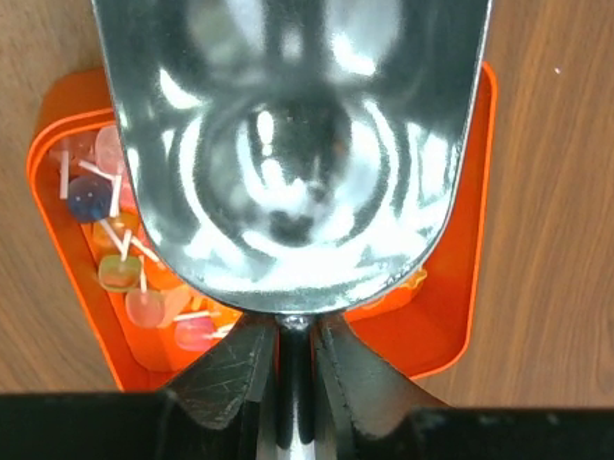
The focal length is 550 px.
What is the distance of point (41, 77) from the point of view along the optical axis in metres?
0.224

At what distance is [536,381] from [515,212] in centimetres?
18.7

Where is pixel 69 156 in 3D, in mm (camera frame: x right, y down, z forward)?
(-101, -31, 230)

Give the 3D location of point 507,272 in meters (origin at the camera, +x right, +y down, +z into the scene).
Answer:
(0.135, 0.029, 0.371)

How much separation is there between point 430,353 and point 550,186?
128 millimetres

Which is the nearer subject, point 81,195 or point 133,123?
point 133,123

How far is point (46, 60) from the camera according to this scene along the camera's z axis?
222 mm

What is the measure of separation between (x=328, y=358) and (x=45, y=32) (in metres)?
0.191

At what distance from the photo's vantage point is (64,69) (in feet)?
0.739

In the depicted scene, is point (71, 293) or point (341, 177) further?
point (71, 293)

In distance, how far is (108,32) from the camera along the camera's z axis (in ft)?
0.261

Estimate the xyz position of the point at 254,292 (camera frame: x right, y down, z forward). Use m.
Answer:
(-0.010, 0.012, 0.108)

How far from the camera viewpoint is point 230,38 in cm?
8.0

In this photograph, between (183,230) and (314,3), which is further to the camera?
(183,230)

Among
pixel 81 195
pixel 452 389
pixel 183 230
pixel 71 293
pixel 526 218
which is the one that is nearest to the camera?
pixel 183 230

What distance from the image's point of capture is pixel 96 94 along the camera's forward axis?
0.201 meters

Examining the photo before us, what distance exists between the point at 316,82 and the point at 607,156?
0.317 metres

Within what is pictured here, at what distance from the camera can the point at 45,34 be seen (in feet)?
0.709

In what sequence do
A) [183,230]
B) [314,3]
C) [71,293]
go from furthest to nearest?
[71,293], [183,230], [314,3]

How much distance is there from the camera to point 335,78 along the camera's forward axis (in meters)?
0.084

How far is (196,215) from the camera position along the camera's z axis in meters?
0.099

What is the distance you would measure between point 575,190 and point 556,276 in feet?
0.233
